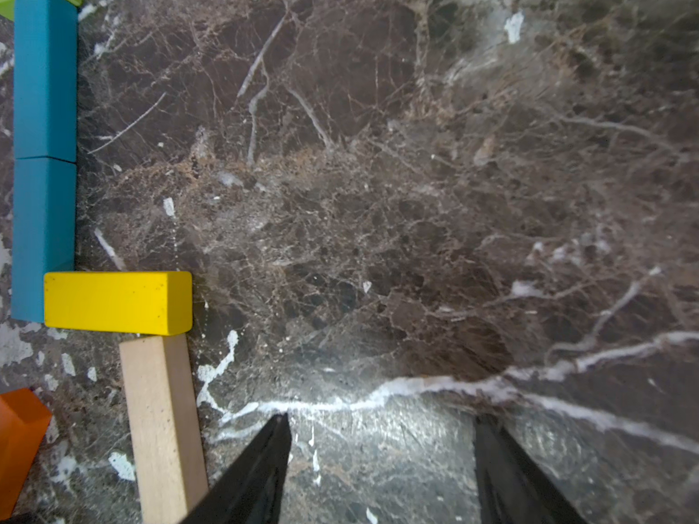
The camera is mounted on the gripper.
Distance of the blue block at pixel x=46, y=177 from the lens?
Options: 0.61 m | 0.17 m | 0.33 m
0.17 m

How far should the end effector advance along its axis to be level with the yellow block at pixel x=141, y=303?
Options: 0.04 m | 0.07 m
0.07 m

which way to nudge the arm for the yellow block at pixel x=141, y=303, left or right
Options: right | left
left

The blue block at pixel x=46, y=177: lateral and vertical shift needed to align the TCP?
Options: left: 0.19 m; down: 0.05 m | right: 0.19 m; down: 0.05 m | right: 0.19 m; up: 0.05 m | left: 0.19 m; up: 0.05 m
left: 0.19 m; up: 0.05 m

